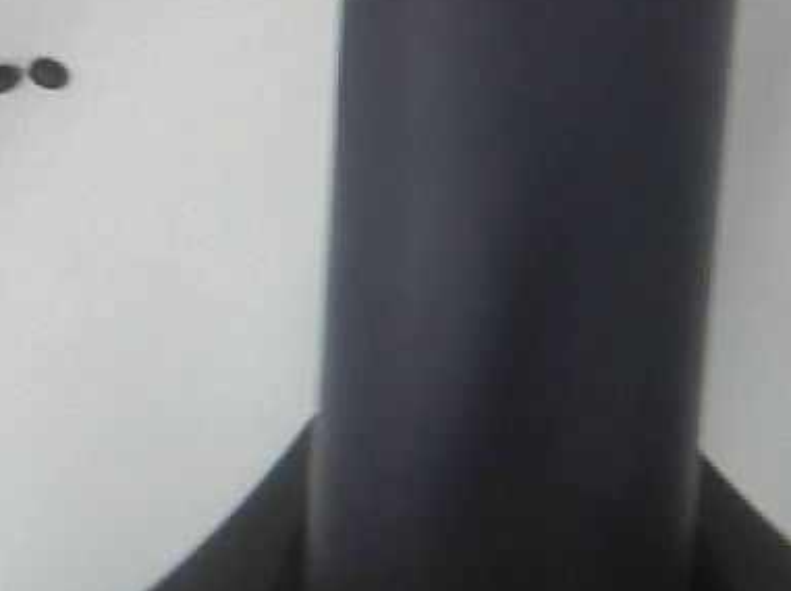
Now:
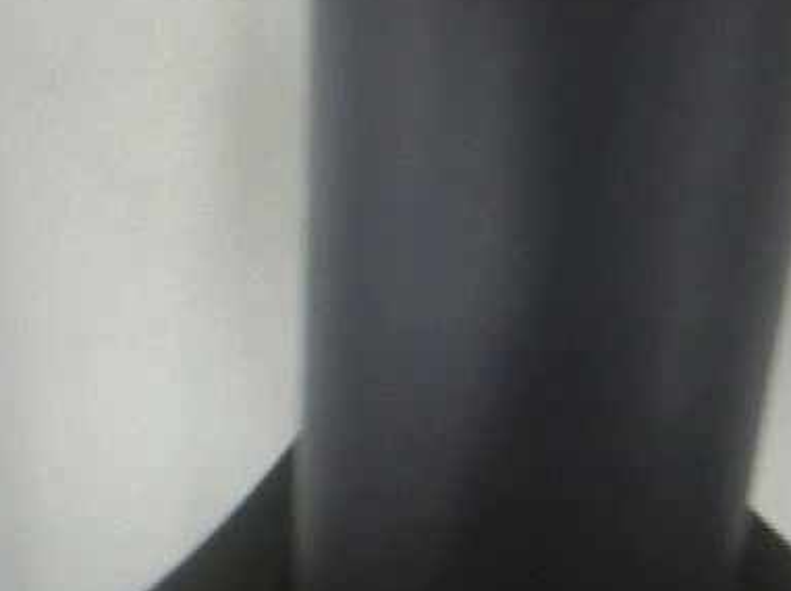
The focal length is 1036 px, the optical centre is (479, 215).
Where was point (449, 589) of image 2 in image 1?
moved
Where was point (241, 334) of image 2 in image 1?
[790, 163]
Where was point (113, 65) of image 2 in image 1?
out of view
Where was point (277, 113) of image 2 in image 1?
out of view
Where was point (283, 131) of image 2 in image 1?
out of view
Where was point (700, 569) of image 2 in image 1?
on the gripper
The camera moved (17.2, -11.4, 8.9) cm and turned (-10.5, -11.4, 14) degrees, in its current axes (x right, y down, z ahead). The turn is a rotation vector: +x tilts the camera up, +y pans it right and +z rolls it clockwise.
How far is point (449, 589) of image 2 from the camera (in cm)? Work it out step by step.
In image 1: it moved, so can't triangulate
Depth ≈ 7.1 cm
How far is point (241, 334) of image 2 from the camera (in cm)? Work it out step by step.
In image 1: (790, 163)
Lens distortion: small
With the camera's turn undone = (790, 163) rotated by (10.5, 11.4, -14) degrees = (996, -154)
Parallax in x = 996 - 241 = 755 px
Pixels from centre = 996 - 479 = 517 px
Depth = (focal length × move right - pixels from centre × move ahead) / parallax = (1036 × 17.2 - 517 × 8.9) / 755 = (17819.2 - 4601.3) / 755 = 13217.9 / 755 = 17.5 cm
